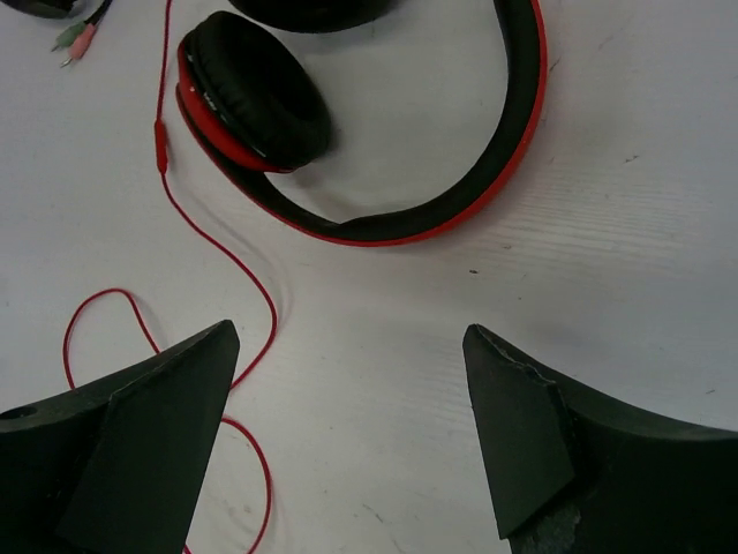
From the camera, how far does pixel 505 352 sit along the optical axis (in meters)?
0.126

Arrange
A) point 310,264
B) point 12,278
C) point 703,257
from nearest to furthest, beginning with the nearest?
point 703,257 < point 310,264 < point 12,278

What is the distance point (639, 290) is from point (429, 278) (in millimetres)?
105

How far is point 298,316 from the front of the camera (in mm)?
298

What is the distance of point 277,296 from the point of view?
0.997 ft

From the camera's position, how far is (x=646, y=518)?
0.061m

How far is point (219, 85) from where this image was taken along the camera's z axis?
8.28 inches

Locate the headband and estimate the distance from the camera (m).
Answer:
(511, 150), 0.204 m

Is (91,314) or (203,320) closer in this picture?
(203,320)

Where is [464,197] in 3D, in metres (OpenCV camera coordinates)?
(0.045, -0.040, 0.213)

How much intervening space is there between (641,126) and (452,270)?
114 mm

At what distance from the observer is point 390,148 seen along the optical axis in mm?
265

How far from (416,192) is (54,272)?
353 millimetres

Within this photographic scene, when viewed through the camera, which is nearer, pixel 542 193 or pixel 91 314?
pixel 542 193

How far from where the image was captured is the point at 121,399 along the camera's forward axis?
8.5cm

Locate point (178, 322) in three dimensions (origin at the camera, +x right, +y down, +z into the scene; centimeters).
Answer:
(-14.7, 3.0, 34.5)

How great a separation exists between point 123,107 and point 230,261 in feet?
0.542

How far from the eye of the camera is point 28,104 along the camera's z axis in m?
0.414
